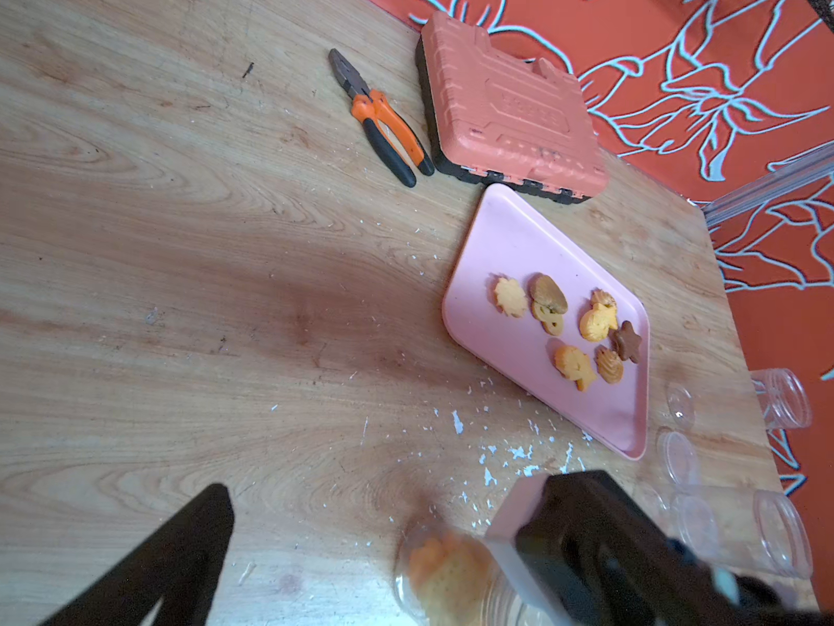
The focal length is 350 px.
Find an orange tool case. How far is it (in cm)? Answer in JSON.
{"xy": [509, 122], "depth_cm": 41.3}
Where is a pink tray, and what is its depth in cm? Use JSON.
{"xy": [515, 246], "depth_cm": 43.9}
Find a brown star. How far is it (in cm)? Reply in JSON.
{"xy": [627, 342], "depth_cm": 45.0}
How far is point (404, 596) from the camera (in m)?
0.259
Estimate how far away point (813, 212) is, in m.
0.655
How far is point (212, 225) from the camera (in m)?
0.285
